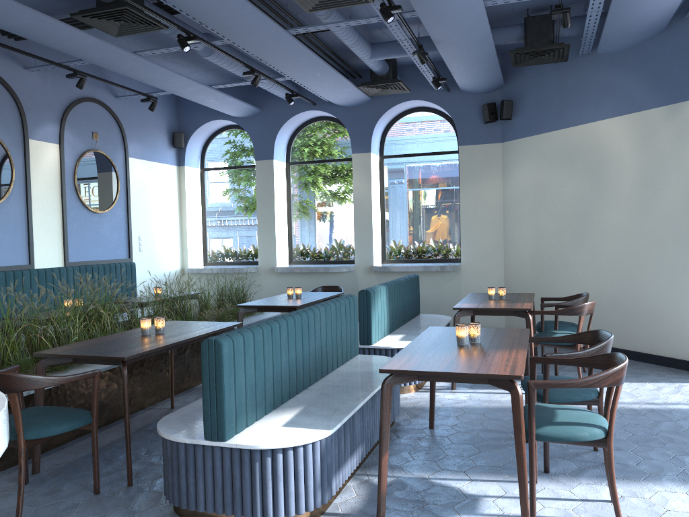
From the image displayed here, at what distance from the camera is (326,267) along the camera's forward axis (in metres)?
8.85

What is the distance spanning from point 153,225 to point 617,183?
6547 mm

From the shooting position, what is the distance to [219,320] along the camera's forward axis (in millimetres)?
6935

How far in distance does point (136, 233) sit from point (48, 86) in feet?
7.85

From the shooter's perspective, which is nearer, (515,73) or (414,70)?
(515,73)

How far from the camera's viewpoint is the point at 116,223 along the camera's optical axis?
8.44 m

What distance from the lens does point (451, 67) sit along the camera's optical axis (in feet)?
23.5

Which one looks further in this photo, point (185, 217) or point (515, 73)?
point (185, 217)

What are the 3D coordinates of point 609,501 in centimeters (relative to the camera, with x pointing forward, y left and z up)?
(313, -139, -127)

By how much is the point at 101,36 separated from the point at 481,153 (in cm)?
511

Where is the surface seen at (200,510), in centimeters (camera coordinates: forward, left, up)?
(295, 71, -125)

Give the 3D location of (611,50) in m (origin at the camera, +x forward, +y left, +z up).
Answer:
(6.57, -2.94, 2.28)

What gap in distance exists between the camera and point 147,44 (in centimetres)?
747

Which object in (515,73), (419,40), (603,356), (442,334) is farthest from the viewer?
(515,73)

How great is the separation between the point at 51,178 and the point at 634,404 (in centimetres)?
681

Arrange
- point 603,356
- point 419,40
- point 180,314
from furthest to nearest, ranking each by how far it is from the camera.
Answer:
1. point 419,40
2. point 180,314
3. point 603,356

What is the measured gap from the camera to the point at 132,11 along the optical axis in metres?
5.21

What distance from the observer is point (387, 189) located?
367 inches

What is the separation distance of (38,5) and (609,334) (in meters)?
6.23

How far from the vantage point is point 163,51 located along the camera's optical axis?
6.45m

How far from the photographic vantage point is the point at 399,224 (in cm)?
929

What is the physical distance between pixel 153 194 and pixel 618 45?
21.9 feet

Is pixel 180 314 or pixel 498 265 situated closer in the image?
pixel 180 314
